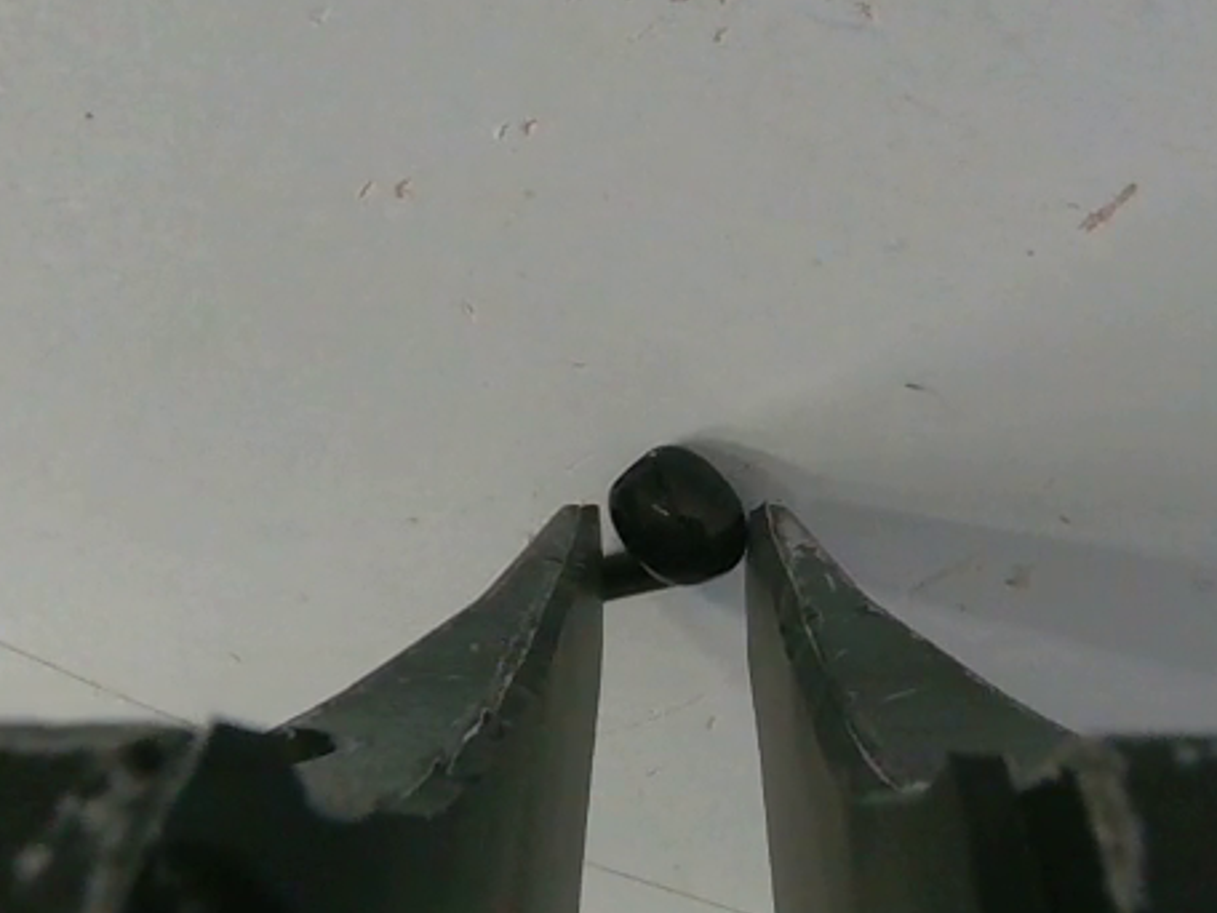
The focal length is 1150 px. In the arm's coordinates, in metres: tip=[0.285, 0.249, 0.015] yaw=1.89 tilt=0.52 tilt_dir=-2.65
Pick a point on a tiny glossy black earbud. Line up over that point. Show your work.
Tiny glossy black earbud: at (679, 511)
Spot straight below the gripper: (672, 526)
Offset right in the picture ≈ 0.001 m
Offset up in the picture ≈ 0.004 m
Picture right, in the arm's axes = (cos(yaw), sin(yaw)) = (cos(1.89), sin(1.89)) = (-0.314, 0.949)
Picture up, in the arm's axes = (-sin(yaw), cos(yaw)) = (-0.949, -0.314)
Move = offset right × picture right + offset up × picture up = 0.001 × (-0.314, 0.949) + 0.004 × (-0.949, -0.314) = (-0.004, 0.000) m
Goal = tip + move = (0.285, 0.249) + (-0.004, 0.000) = (0.281, 0.249) m
Distance to move = √((-0.004)² + 0.000²) = 0.004 m
Lined up already (within 0.02 m)? 0.004 < 0.02, so yes
